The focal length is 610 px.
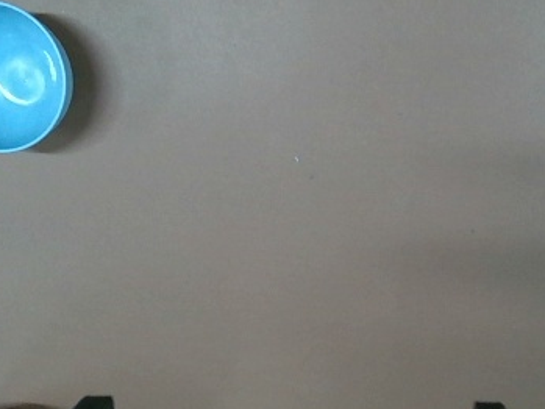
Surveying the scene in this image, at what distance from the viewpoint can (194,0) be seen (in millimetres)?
589

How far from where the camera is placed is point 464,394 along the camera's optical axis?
0.627 meters

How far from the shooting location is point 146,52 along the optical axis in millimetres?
604

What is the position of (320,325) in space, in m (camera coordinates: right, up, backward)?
(0.051, -0.127, -0.634)

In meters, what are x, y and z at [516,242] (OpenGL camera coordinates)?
(0.246, -0.039, -0.590)

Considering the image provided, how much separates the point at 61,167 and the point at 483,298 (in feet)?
1.481

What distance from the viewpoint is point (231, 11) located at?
23.07 inches

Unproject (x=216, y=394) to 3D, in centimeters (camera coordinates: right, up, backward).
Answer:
(-6.0, -20.6, -66.3)

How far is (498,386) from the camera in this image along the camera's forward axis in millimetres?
621

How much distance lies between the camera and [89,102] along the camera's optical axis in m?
0.621

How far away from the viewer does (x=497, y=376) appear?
619 millimetres

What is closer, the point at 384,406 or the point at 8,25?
the point at 8,25

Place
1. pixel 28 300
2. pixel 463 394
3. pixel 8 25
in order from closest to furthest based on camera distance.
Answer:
pixel 8 25 < pixel 463 394 < pixel 28 300

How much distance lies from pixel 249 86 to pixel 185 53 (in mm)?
69

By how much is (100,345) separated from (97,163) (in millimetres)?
198

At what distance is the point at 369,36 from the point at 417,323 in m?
0.295

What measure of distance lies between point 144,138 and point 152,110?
0.096 feet

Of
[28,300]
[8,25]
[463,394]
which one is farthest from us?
[28,300]

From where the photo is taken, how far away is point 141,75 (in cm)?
60.9

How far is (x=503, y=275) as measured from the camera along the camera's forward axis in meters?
0.598

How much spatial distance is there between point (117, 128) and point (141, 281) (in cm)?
16.0

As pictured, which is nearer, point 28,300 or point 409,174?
point 409,174

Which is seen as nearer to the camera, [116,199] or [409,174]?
[409,174]
